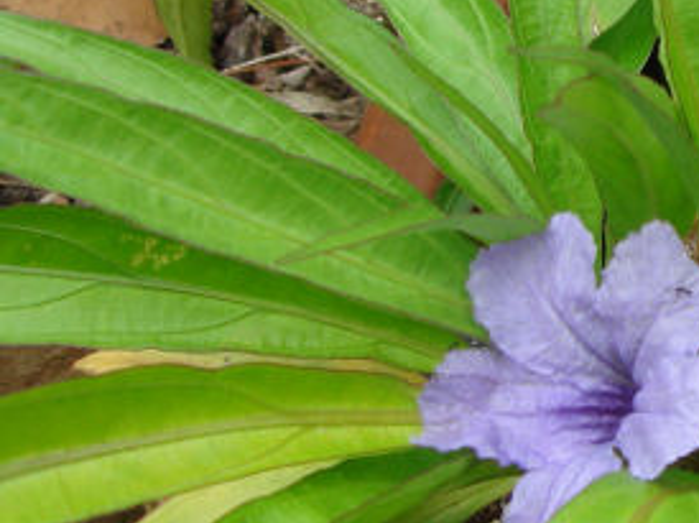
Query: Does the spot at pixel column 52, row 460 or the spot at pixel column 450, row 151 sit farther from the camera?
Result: the spot at pixel column 450, row 151
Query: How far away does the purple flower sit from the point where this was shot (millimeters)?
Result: about 322 mm
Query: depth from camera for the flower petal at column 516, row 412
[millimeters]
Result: about 322 mm
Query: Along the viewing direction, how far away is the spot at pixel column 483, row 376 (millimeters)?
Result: about 325 mm
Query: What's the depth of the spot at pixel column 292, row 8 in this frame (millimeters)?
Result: about 368 mm
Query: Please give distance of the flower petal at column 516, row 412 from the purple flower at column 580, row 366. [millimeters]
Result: about 13 mm
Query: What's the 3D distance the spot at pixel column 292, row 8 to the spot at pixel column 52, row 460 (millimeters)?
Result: about 104 mm
